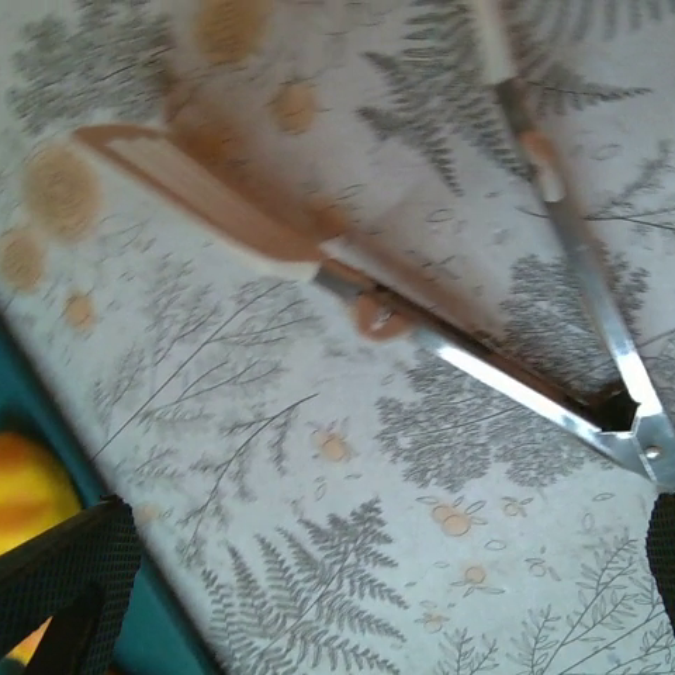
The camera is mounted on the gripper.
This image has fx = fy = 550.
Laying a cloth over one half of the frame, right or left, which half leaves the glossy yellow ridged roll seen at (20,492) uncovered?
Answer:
right
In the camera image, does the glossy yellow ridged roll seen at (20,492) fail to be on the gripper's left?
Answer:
no
